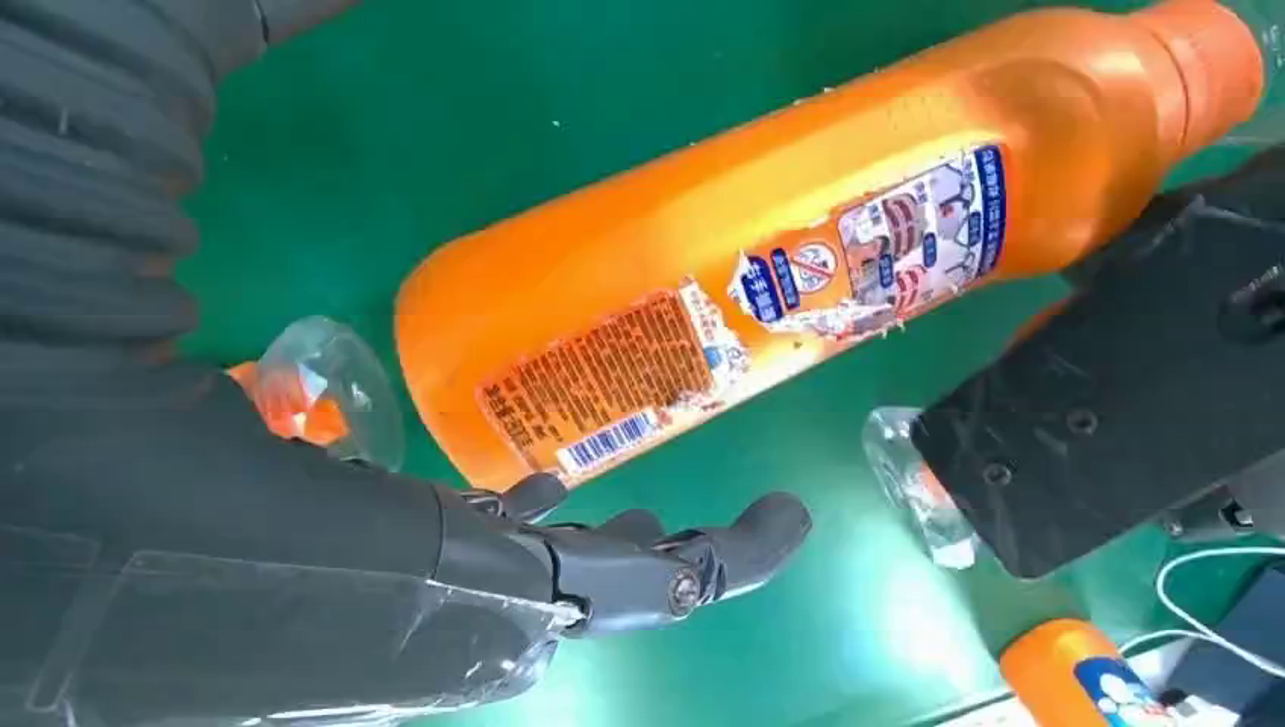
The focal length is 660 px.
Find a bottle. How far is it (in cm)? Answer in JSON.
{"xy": [612, 314], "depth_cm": 18.0}
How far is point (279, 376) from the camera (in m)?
0.207
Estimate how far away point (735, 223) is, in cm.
17.9
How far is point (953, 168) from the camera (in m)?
0.183
